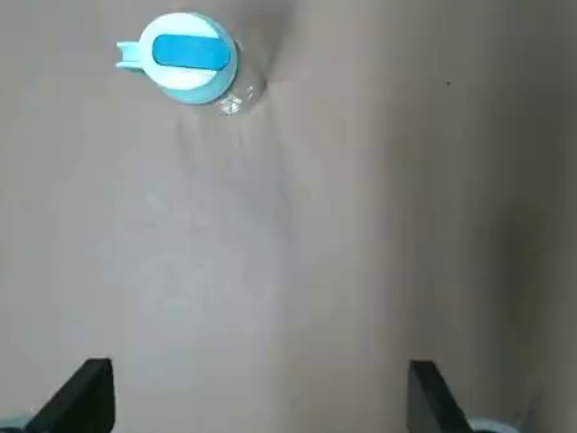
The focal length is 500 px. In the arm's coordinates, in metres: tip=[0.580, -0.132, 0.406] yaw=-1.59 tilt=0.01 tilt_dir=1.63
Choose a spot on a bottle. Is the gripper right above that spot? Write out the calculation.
Bottle: pixel (187, 52)
Spot straight below the gripper: (293, 205)
Error right in the picture ≈ -0.070 m
Error up in the picture ≈ 0.133 m
Picture right, in the arm's axes = (cos(yaw), sin(yaw)) = (cos(-1.59), sin(-1.59)) = (-0.019, -1.000)
Picture up, in the arm's axes = (-sin(yaw), cos(yaw)) = (1.000, -0.019)
Move = error right · picture right + error up · picture up = -0.070 · (-0.019, -1.000) + 0.133 · (1.000, -0.019) = (0.134, 0.067) m
New position = tip + move = (0.580, -0.132) + (0.134, 0.067) = (0.714, -0.065) m
Length of the move = √(0.134² + 0.067²) = 0.150 m
Lined up (within 0.02 m)? 0.150 ≥ 0.02, so no
